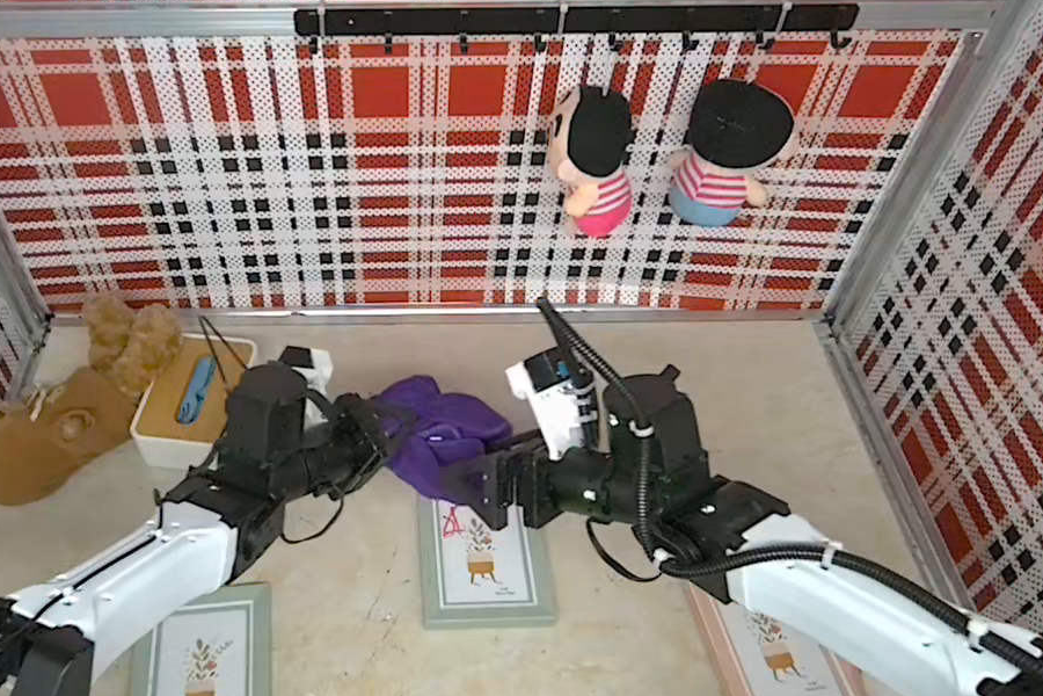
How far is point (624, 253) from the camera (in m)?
1.237
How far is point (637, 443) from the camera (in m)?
0.627
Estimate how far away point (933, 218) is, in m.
1.070
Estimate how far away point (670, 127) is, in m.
1.062
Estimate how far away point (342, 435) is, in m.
0.777
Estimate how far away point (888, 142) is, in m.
1.065
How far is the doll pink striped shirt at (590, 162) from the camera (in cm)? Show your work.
Endpoints: (588, 84), (593, 240)
Real size ≈ 18.0 cm
Size in pixels = √((593 - 588)² + (240 - 84)²) = 156 px
Focal length ≈ 850 px
Depth = focal length × real size / size in pixels = 850 × 18.0 / 156 = 98.1 cm
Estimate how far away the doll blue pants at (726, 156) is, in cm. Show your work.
Endpoints: (705, 226), (748, 85)
Real size ≈ 16.3 cm
Size in pixels = √((748 - 705)² + (226 - 85)²) = 147 px
Depth = focal length × real size / size in pixels = 850 × 16.3 / 147 = 94.3 cm
